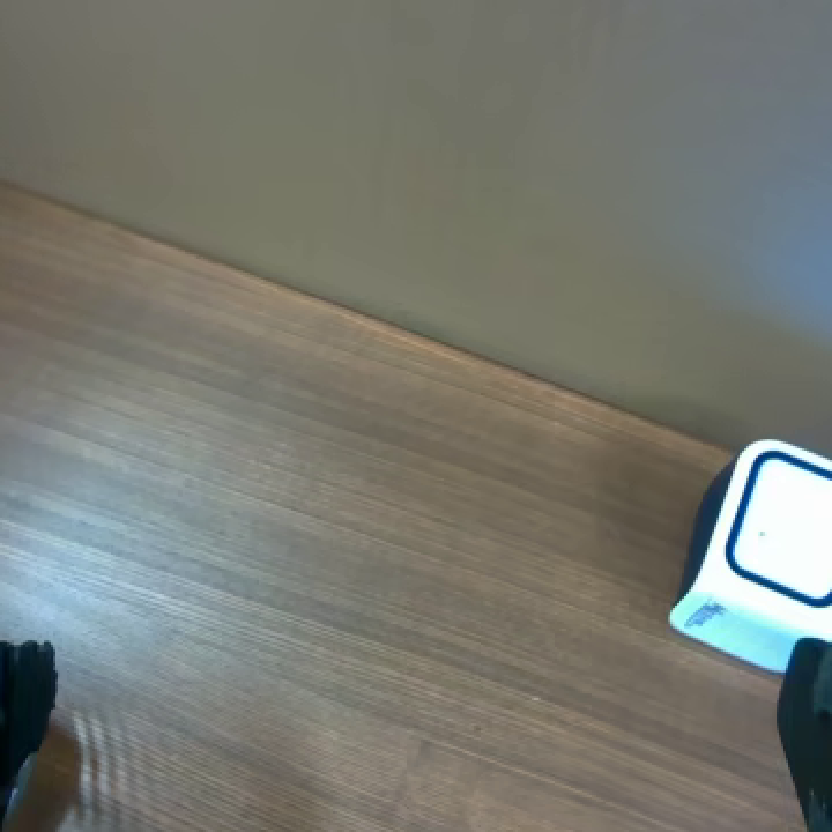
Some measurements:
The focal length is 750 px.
Q1. Is the white barcode scanner located at (784, 521) leftward or rightward of the gripper?
A1. right

Q2. How much further along its pointing direction must the tool tip go to reach the level of the white barcode scanner located at (784, 521), in cm? Roughly is fine. Leave out the unit.
A2. 32

